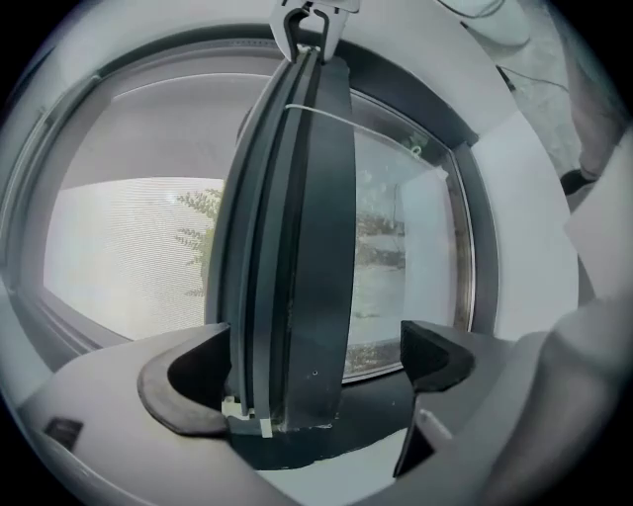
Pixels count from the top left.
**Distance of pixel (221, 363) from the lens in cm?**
5.6 centimeters.

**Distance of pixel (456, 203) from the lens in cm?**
46.8 centimeters.

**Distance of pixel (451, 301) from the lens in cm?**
44.0 centimeters.

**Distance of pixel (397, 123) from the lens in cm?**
39.9 centimeters.

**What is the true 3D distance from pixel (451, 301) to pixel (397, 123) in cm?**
68.6 centimeters.

